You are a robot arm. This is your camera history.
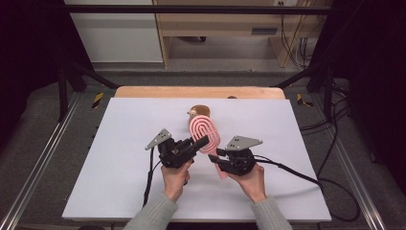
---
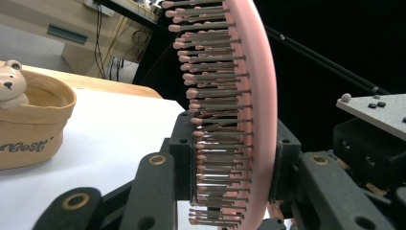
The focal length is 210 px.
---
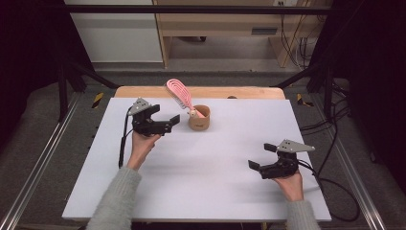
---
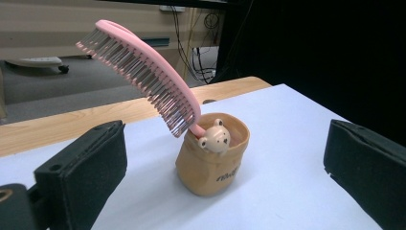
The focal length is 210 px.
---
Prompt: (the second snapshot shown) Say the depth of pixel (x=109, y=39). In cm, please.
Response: It's about 143.8cm away.

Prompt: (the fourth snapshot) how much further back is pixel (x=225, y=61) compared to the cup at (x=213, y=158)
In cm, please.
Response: That's about 128.7cm.

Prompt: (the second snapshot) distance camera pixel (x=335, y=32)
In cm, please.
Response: Roughly 94.9cm.

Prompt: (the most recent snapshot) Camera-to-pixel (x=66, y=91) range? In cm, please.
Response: Maybe 139.6cm.

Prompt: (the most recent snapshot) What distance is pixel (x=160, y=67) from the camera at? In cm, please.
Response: Roughly 15.1cm from the viewpoint.

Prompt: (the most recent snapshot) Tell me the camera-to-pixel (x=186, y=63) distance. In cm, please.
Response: 167.7cm or so.

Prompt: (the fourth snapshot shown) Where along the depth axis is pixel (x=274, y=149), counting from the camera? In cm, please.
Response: Approximately 35.5cm.

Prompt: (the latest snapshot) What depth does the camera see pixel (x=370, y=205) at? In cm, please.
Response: Its depth is about 6.9cm.

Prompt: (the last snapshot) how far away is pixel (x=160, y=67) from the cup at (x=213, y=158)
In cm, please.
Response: It comes to 11.6cm.

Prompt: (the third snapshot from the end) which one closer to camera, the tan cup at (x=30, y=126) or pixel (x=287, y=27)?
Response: I'd say the tan cup at (x=30, y=126).

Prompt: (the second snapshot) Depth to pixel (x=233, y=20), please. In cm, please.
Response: About 7.7cm.

